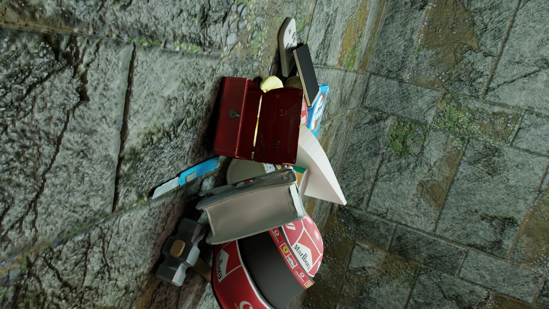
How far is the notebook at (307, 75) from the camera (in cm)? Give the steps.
Edge pixels: (297, 47), (313, 105)
Real span parallel to the image plane ≈ 16.2 cm
Span in the image = √((313 − 297)² + (105 − 47)²) = 60 px
Focal length ≈ 390 px
Distance = focal length × real span / span in the image = 390 × 16.2 / 60 = 105.3 cm
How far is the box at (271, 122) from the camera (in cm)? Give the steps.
Edge pixels: (218, 114), (300, 126)
Real span parallel to the image plane ≈ 16.5 cm
Span in the image = √((300 − 218)² + (126 − 114)²) = 83 px
Distance = focal length × real span / span in the image = 390 × 16.5 / 83 = 77.5 cm
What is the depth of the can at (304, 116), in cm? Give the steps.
Edge pixels: (291, 76), (305, 125)
Real span parallel to the image plane ≈ 14.8 cm
Span in the image = √((305 − 291)² + (125 − 76)²) = 51 px
Distance = focal length × real span / span in the image = 390 × 14.8 / 51 = 113.2 cm
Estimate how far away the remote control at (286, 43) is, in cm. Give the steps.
Edge pixels: (286, 18), (289, 74)
Real span parallel to the image plane ≈ 14.5 cm
Span in the image = √((289 − 286)² + (74 − 18)²) = 56 px
Distance = focal length × real span / span in the image = 390 × 14.5 / 56 = 101.0 cm
